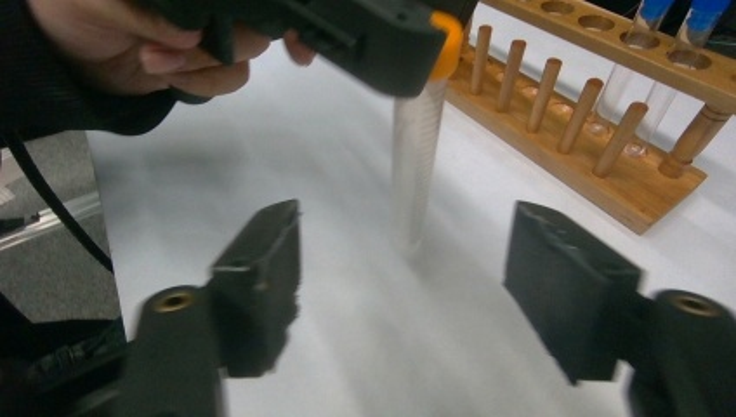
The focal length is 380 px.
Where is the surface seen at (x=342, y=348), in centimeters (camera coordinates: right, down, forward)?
(-1.4, 7.8, 21.0)

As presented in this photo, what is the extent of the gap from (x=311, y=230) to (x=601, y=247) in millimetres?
206

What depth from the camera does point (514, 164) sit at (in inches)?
11.49

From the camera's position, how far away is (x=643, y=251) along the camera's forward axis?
0.239 metres

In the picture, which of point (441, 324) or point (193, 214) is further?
point (193, 214)

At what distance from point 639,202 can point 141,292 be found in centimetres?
32.7

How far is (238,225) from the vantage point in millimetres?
269

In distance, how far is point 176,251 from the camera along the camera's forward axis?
258 mm

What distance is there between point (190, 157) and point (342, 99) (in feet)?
0.471

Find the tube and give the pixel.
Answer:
(414, 165)

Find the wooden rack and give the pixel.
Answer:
(598, 113)

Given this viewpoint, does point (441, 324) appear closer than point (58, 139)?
Yes

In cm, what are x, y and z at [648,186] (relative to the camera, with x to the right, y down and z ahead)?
(18.9, -1.4, 25.1)

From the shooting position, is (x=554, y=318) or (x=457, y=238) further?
(x=457, y=238)

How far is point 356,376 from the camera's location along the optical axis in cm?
20.1

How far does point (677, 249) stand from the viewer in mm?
238

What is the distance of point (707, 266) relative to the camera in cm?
23.0

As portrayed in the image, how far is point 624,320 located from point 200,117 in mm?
359

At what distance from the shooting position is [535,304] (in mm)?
88
